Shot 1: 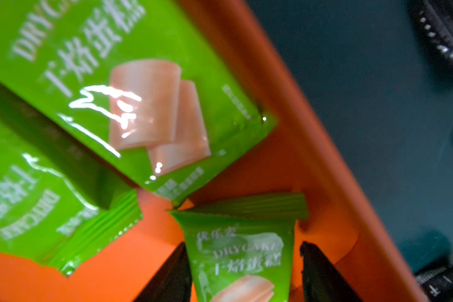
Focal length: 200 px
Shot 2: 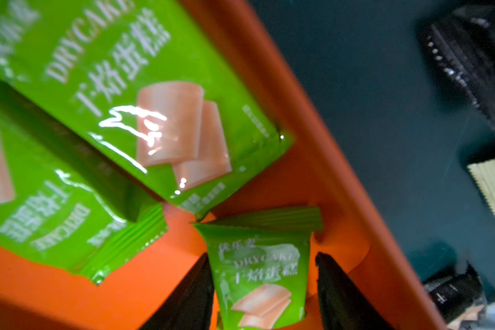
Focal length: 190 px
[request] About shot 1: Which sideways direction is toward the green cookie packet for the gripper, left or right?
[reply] left
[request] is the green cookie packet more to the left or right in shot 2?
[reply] left
